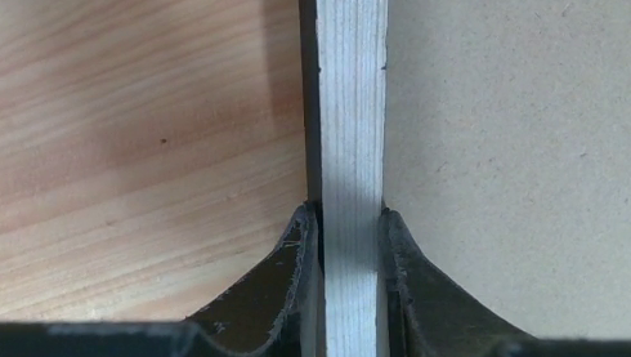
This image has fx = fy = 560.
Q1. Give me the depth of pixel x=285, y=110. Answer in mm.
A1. 142 mm, roughly.

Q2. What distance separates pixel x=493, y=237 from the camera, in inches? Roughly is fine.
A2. 7 in from the camera.

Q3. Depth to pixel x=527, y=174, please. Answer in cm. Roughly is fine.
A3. Estimated at 17 cm.

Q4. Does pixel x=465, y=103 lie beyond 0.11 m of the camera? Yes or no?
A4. Yes.

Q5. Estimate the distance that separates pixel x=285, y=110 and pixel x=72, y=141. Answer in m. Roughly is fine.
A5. My estimate is 0.05 m.

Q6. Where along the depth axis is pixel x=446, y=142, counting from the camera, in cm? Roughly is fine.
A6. That's 16 cm.

